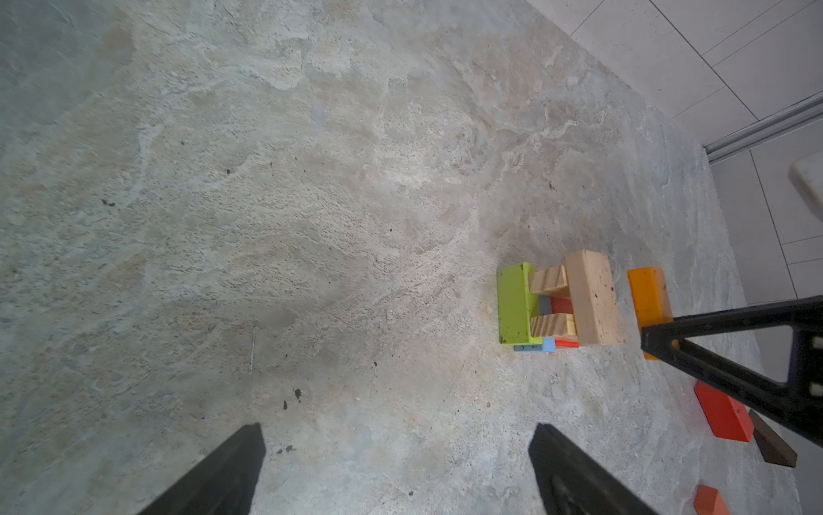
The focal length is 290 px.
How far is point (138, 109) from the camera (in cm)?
16.2
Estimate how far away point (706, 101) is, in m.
0.552
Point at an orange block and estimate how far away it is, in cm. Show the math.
Position in the image: (647, 294)
Edges: (633, 301), (668, 293)
Size in the image = sqrt((668 - 633)^2 + (301 - 293)^2) = 36 px
Physical size: about 2.3 cm
Depth = focal length * physical size / size in the image = 290 * 2.3 / 36 = 18.5 cm
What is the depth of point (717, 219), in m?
0.554
